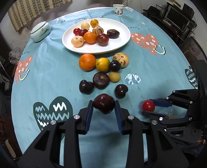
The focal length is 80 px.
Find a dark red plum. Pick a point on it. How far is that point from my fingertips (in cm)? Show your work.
Where the fingertips would meet: pixel (103, 102), depth ≈ 13.1 cm
Dark red plum: pixel (104, 105), depth ≈ 10.8 cm
Ahead = object depth − fingertip depth = 10.8 − 13.1 = -2.3 cm
Right of the fingertips ≈ 0.1 cm
Down from the fingertips ≈ -0.2 cm
Total distance = √(ahead² + right² + down²) = √((-2.3)² + 0.1² + (-0.2)²) = 2.3 cm
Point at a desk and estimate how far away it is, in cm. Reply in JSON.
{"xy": [51, 77], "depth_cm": 20.3}
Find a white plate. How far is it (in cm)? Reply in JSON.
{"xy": [116, 43], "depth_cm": 24.6}
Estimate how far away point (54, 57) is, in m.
0.232
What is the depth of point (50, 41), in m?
0.270
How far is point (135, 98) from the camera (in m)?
0.183
